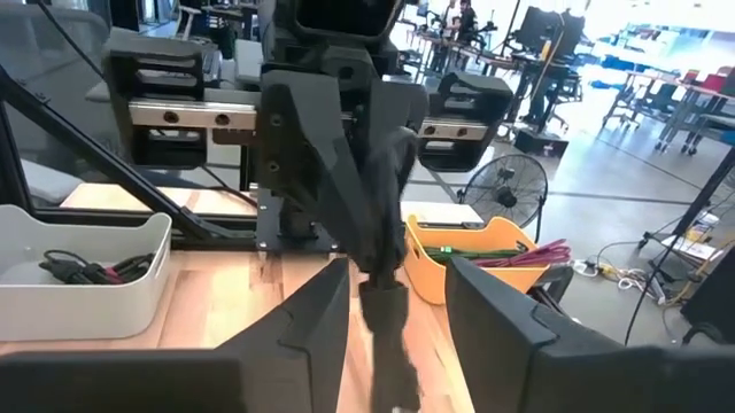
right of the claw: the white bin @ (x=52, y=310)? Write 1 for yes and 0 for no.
0
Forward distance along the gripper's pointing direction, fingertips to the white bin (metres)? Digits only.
0.199
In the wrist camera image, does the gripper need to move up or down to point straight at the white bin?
down
